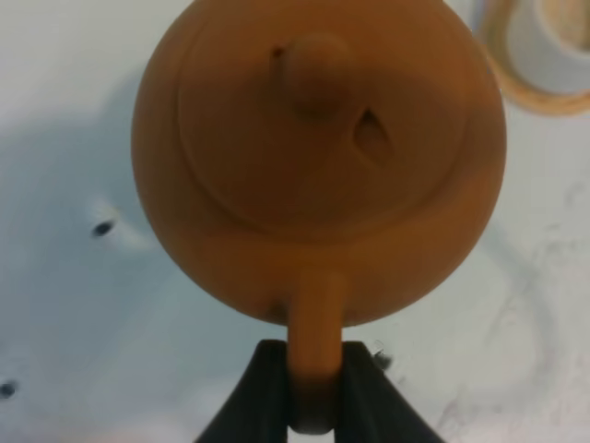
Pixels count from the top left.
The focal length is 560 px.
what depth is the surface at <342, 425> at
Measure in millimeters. 103mm
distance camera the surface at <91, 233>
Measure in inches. 10.3in
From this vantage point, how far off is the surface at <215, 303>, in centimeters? 25.6cm
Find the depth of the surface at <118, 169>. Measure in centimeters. 26.6cm
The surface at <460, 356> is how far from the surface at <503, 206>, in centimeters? 7.3cm
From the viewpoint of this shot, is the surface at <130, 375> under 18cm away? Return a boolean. false
